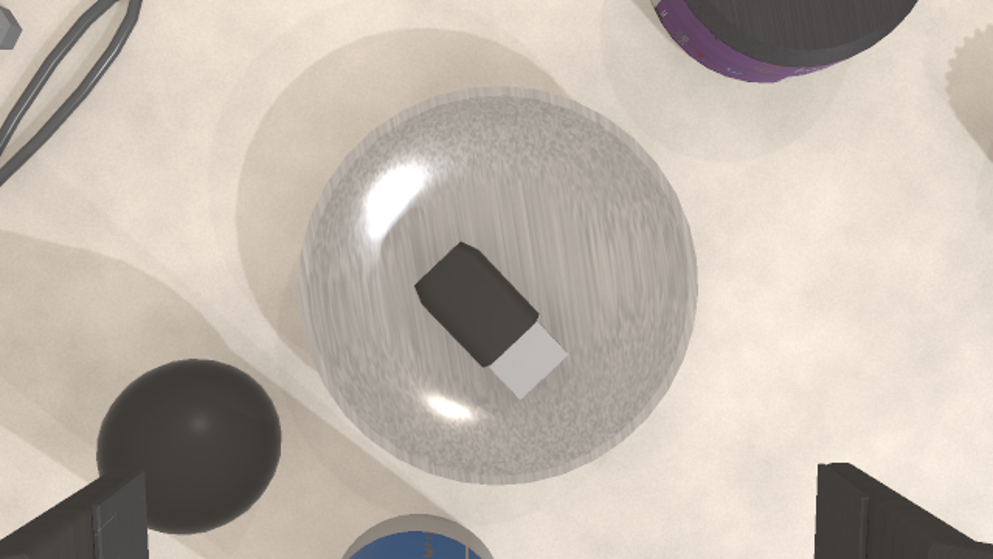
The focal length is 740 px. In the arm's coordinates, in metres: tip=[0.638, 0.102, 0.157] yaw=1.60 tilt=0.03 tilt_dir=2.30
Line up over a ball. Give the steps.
Ball: pixel (193, 443)
Where the gripper would land: (474, 362)
Offset right in the image ~ -0.079 m
Offset up in the image ~ -0.013 m
Image right, in the arm's axes = (cos(yaw), sin(yaw)) = (cos(1.60), sin(1.60)) = (-0.029, 1.000)
Image up, in the arm's axes = (-sin(yaw), cos(yaw)) = (-1.000, -0.029)
Move = offset right * image right + offset up * image up = -0.079 * (-0.029, 1.000) + (-0.013) * (-1.000, -0.029) = (0.015, -0.079) m
Goal = tip + move = (0.638, 0.102) + (0.015, -0.079) = (0.653, 0.023) m
Length of the move = sqrt(0.015**2 + (-0.079)**2) = 0.080 m
Lined up already (within 0.02 m)? 0.080 >= 0.02, so no
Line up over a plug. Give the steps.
Plug: pixel (489, 319)
Where the gripper would land: (474, 362)
Offset right in the image ~ 0.004 m
Offset up in the image ~ 0.017 m
Image right, in the arm's axes = (cos(yaw), sin(yaw)) = (cos(1.60), sin(1.60)) = (-0.029, 1.000)
Image up, in the arm's axes = (-sin(yaw), cos(yaw)) = (-1.000, -0.029)
Move = offset right * image right + offset up * image up = 0.004 * (-0.029, 1.000) + 0.017 * (-1.000, -0.029) = (-0.017, 0.004) m
Goal = tip + move = (0.638, 0.102) + (-0.017, 0.004) = (0.621, 0.106) m
Length of the move = sqrt((-0.017)**2 + 0.004**2) = 0.017 m
Lined up already (within 0.02 m)? 0.017 < 0.02, so yes
